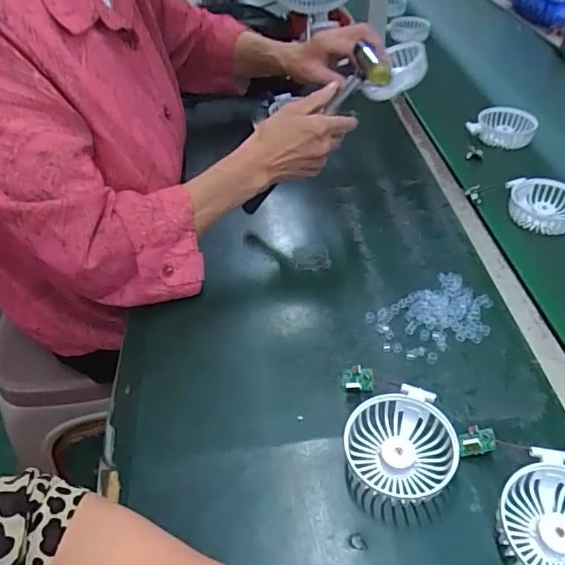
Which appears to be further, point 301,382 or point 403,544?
point 301,382

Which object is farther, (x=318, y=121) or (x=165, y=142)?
(x=165, y=142)

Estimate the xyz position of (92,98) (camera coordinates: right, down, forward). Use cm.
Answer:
(-18.5, -18.0, 50.6)

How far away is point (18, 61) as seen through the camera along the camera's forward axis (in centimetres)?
43.2

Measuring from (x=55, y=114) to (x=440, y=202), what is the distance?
0.469 metres

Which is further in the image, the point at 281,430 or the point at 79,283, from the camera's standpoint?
the point at 79,283

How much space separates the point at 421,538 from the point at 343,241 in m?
0.353

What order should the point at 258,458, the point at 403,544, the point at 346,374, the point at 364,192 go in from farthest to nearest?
the point at 364,192 > the point at 346,374 > the point at 258,458 > the point at 403,544

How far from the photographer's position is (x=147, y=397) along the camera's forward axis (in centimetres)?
48.8

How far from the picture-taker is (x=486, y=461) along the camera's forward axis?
0.417 m

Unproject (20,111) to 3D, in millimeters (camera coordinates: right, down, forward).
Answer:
(-225, -146, 447)

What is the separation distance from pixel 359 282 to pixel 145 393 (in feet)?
0.862

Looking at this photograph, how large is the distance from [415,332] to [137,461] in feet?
0.965

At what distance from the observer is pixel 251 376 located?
1.632 ft

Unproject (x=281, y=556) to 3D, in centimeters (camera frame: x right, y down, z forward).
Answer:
(-0.1, 20.7, 37.4)

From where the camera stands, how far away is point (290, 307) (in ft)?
1.846

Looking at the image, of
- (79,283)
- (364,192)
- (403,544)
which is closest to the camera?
(403,544)

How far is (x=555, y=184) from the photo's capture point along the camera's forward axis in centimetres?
66.4

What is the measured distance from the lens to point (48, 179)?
0.470 meters

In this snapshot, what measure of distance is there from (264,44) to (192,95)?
19.1cm

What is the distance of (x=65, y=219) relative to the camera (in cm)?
47.7

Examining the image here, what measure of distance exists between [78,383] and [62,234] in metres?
0.356

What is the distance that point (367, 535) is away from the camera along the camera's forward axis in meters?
0.379
